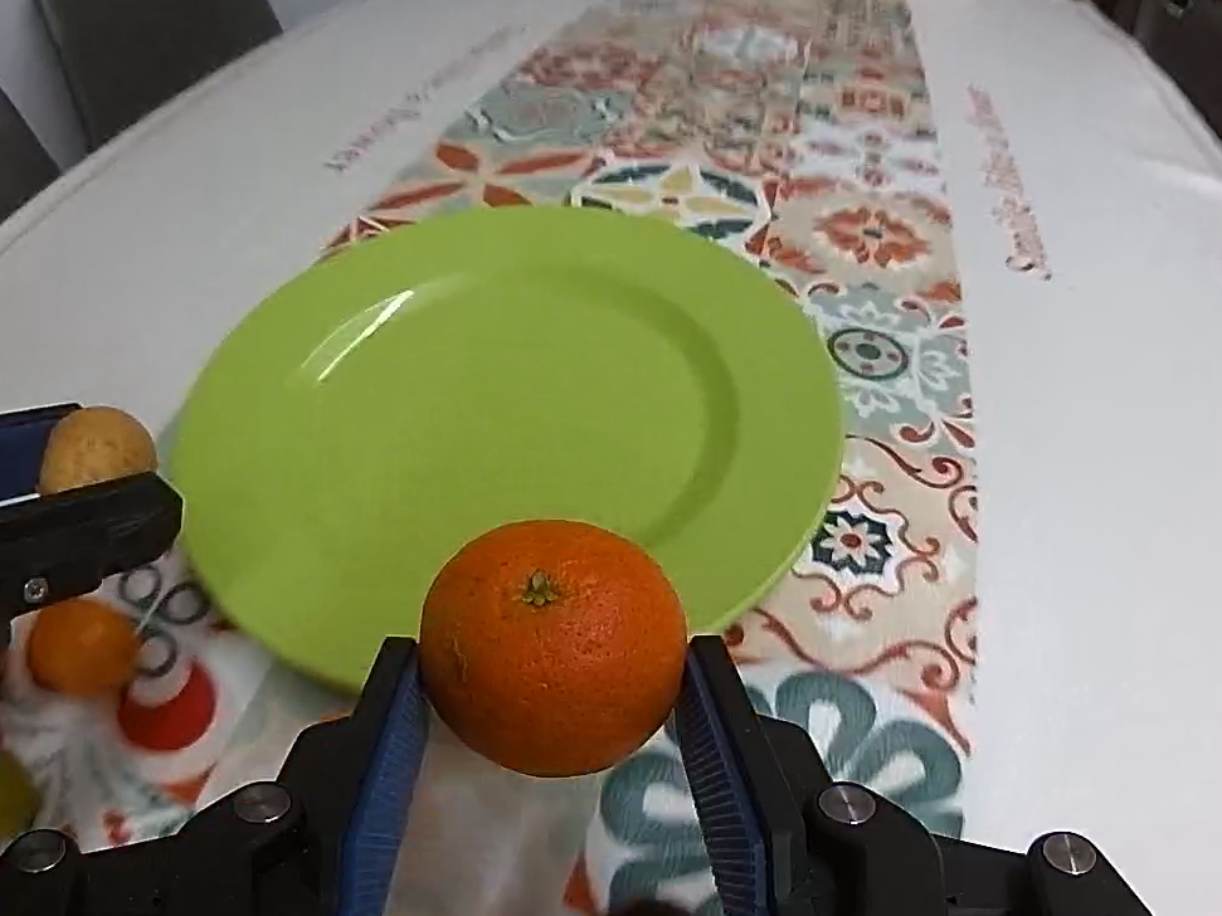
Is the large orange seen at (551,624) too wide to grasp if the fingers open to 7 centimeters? no
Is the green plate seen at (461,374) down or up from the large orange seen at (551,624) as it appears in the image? up
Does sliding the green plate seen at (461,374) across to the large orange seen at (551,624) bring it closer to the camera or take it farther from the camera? closer
